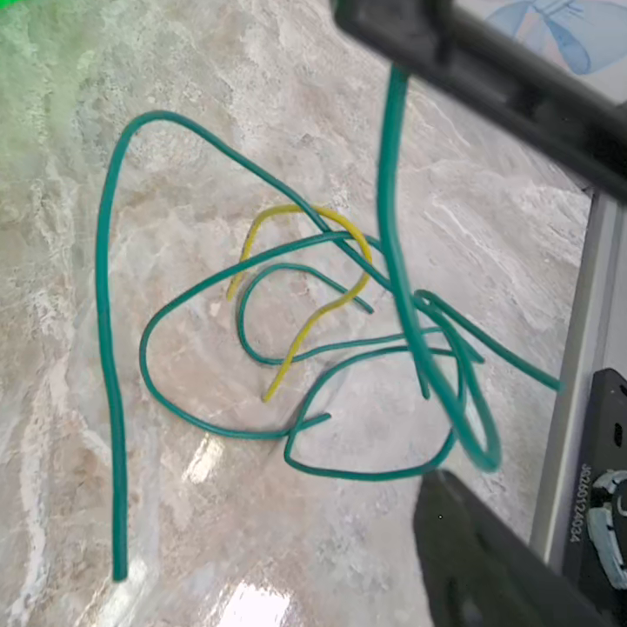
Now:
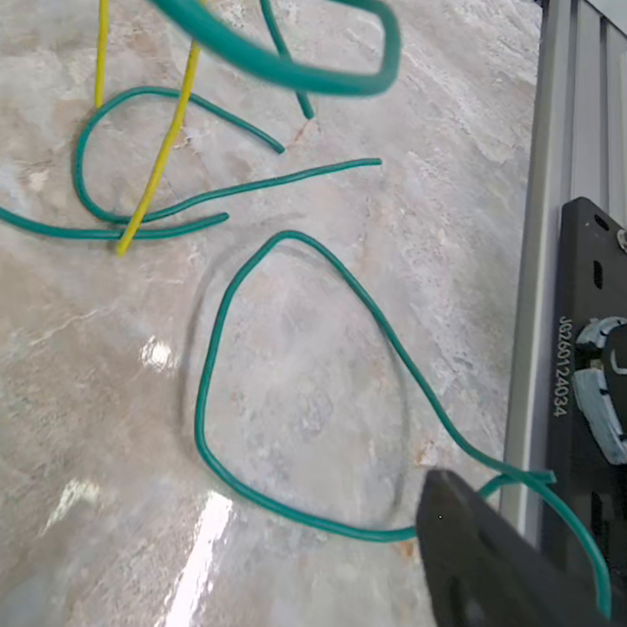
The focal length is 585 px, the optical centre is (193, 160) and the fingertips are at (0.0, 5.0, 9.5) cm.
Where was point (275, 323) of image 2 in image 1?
[360, 430]
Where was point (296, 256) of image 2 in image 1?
[377, 384]
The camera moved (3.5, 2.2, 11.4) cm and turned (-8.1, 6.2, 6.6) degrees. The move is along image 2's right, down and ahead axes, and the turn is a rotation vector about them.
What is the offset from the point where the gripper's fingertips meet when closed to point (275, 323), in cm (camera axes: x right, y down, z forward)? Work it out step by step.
Same point in image 1: (360, 430)
Lens distortion: small
Corrected for the turn = (360, 430) rotated by (8.1, -6.2, -6.6) degrees = (310, 314)
Parallax in x = 310 - 275 = 35 px
Pixels from centre = 310 - 193 = 117 px
Depth = (focal length * move right - pixels from centre * move ahead) / parallax = (585 * 3.5 - 117 * 11.4) / 35 = (2047.5 - 1333.8) / 35 = 713.7 / 35 = 20.4 cm
Right of the camera ~ 2.9 cm
Down from the camera ~ 5.3 cm
Offset = (right, down, depth) - fingertips = (2.9, 5.3, 20.4) - (0.0, 5.0, 9.5) = (2.9, 0.3, 10.9) cm
Between the fingers? no
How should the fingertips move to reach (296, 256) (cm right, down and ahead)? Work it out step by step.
Same point in image 1: (377, 384)
Lens distortion: small
Corrected for the turn = (377, 384) rotated by (8.1, -6.2, -6.6) degrees = (322, 271)
Parallax in x = 322 - 296 = 26 px
Pixels from centre = 322 - 193 = 129 px
Depth = (focal length * move right - pixels from centre * move ahead) / parallax = (585 * 3.5 - 129 * 11.4) / 26 = (2047.5 - 1470.6) / 26 = 576.9 / 26 = 22.2 cm
Right of the camera ~ 3.9 cm
Down from the camera ~ 3.4 cm
Offset = (right, down, depth) - fingertips = (3.9, 3.4, 22.2) - (0.0, 5.0, 9.5) = (3.9, -1.6, 12.7) cm
Between the fingers? no
